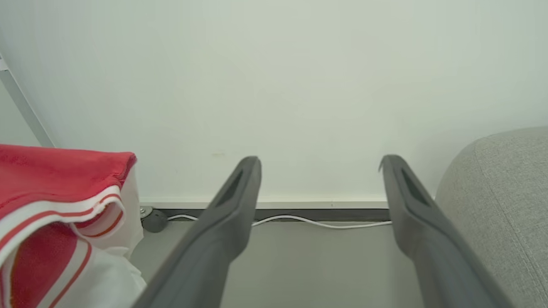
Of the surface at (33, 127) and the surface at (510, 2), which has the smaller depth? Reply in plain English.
The surface at (510, 2).
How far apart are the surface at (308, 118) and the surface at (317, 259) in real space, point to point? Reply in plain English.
Straight line: 28.6 cm.
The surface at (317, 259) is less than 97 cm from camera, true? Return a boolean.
True
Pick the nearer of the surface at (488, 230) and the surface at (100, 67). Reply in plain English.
The surface at (488, 230) is in front.
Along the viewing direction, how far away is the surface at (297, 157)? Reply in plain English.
65.1 cm or so.
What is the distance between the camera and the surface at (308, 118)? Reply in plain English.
About 59.4 cm from the camera.
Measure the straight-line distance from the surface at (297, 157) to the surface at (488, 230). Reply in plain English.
Roughly 40.4 cm in a straight line.
